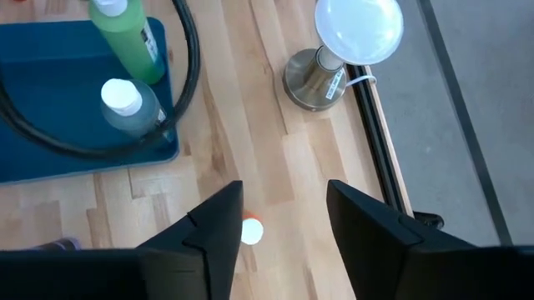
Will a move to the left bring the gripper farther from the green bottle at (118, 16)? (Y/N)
N.
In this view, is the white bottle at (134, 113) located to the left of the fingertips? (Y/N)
Y.
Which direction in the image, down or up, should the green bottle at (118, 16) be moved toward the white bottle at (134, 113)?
down
